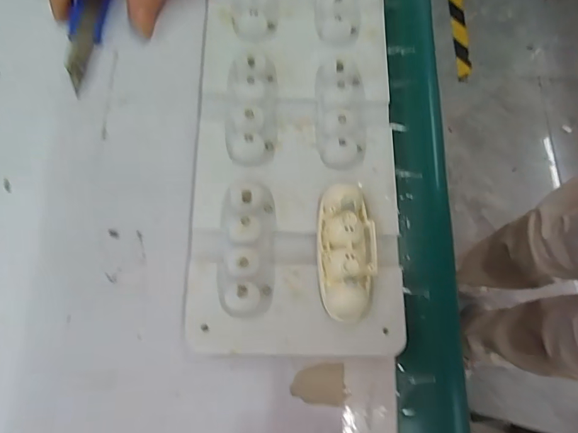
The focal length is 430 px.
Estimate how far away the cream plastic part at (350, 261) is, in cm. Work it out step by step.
Edges: (344, 183), (349, 322)
Real size: about 6.3 cm
Size in pixels = sqrt((349 - 344)^2 + (322 - 183)^2) = 139 px
Depth = focal length * real size / size in pixels = 430 * 6.3 / 139 = 19.5 cm
